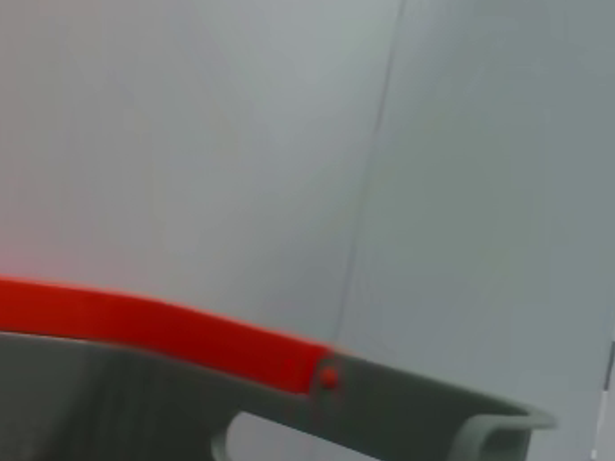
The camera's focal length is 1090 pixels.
**Question:** What's the camera depth reading for the spot at pixel (x=395, y=24)?
**Answer:** 671 mm

**Question:** Tell me the distance from the viewpoint to the spot at pixel (x=308, y=208).
**Answer:** 639 mm

**Question:** Judge whether the spot at pixel (x=261, y=360) lies more than 290 mm away from the camera. Return a boolean.
**Answer:** True

